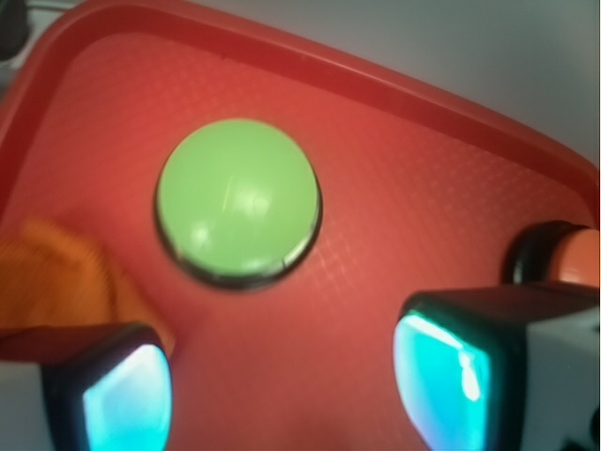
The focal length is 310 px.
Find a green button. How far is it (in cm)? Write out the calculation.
Pixel: (238, 200)
Edges: (238, 119), (238, 288)
Apparent size = 288 − 119 = 169 px
Real size ≈ 7.9 cm
Distance from the camera = focal length × real size / apparent size = 310 × 7.9 / 169 = 14.5 cm
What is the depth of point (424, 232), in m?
0.18
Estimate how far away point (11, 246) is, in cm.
13.4
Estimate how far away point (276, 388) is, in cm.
16.0
